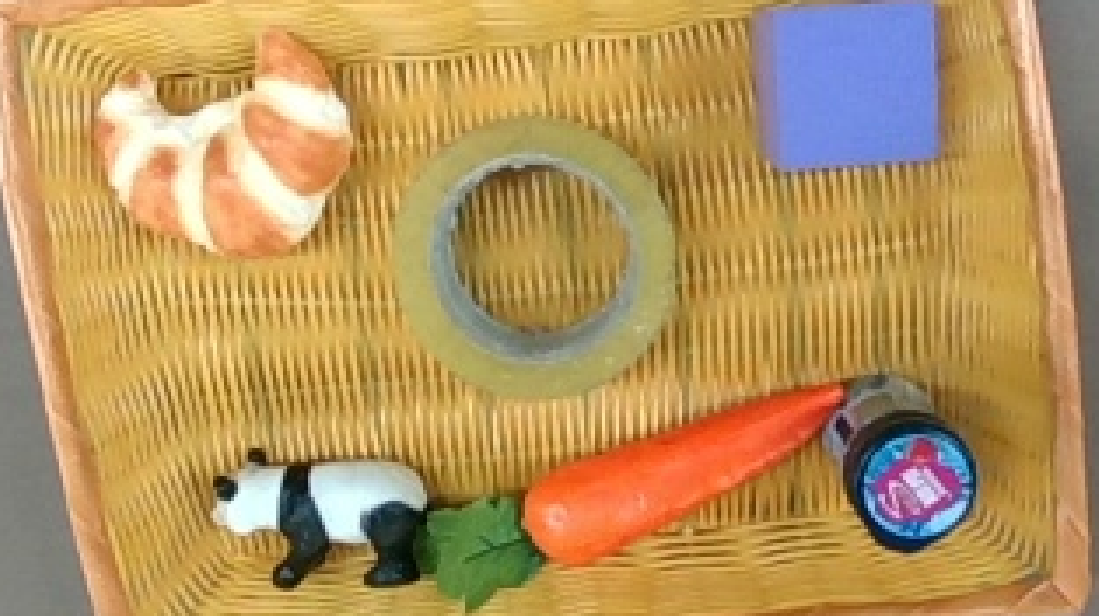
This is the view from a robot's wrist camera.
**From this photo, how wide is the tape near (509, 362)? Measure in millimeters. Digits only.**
109

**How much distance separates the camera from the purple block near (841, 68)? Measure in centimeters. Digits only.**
50.3

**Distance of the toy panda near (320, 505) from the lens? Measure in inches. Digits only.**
22.0

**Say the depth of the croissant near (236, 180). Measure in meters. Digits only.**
0.524

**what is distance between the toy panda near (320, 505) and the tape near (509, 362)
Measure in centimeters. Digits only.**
10.4

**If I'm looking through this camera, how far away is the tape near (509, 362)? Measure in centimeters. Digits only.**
53.4

